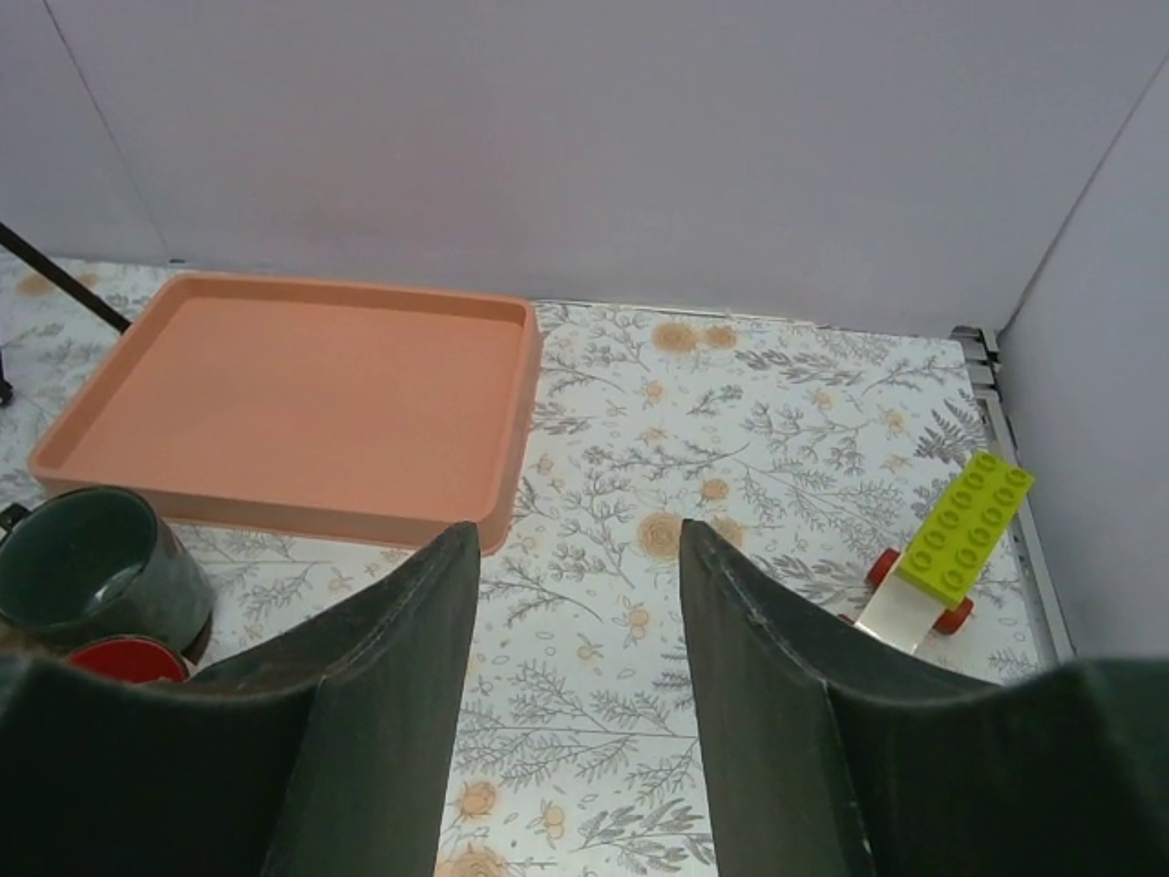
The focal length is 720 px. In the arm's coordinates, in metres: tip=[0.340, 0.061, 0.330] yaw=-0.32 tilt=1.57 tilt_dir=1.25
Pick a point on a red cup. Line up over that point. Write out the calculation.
Red cup: pixel (132, 658)
Where the gripper would land: (592, 848)
Offset right in the image ≈ -0.237 m
Offset up in the image ≈ 0.071 m
Image right, in the arm's axes = (cos(yaw), sin(yaw)) = (cos(-0.32), sin(-0.32)) = (0.949, -0.315)
Image up, in the arm's axes = (-sin(yaw), cos(yaw)) = (0.315, 0.949)
Move = offset right × image right + offset up × image up = -0.237 × (0.949, -0.315) + 0.071 × (0.315, 0.949) = (-0.203, 0.142) m
Goal = tip + move = (0.340, 0.061) + (-0.203, 0.142) = (0.137, 0.203) m
Length of the move = √((-0.203)² + 0.142²) = 0.248 m
Already lined up (within 0.02 m)? 0.248 ≥ 0.02, so no
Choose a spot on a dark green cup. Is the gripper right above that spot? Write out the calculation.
Dark green cup: pixel (95, 567)
Where the gripper would land: (592, 848)
Offset right in the image ≈ -0.315 m
Offset up in the image ≈ 0.149 m
Image right, in the arm's axes = (cos(yaw), sin(yaw)) = (cos(-0.32), sin(-0.32)) = (0.949, -0.315)
Image up, in the arm's axes = (-sin(yaw), cos(yaw)) = (0.315, 0.949)
Move = offset right × image right + offset up × image up = -0.315 × (0.949, -0.315) + 0.149 × (0.315, 0.949) = (-0.252, 0.241) m
Goal = tip + move = (0.340, 0.061) + (-0.252, 0.241) = (0.088, 0.302) m
Length of the move = √((-0.252)² + 0.241²) = 0.349 m
Lined up (within 0.02 m)? 0.349 ≥ 0.02, so no
